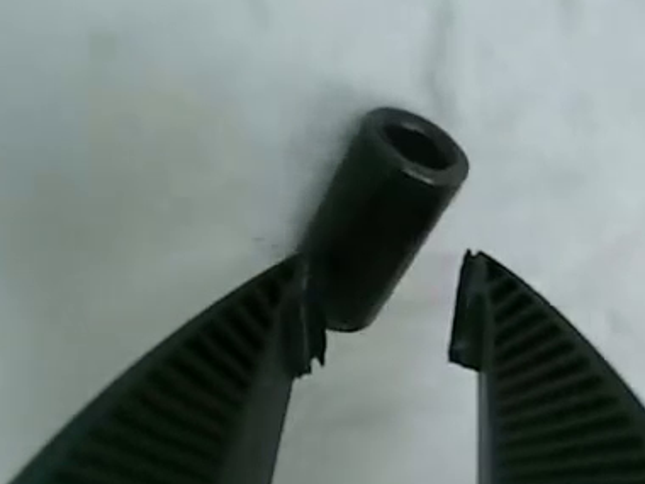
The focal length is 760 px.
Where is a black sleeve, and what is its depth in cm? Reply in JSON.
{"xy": [381, 213], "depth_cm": 11.8}
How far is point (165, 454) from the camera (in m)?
0.092
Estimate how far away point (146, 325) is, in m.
0.134
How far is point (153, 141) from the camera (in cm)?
11.9
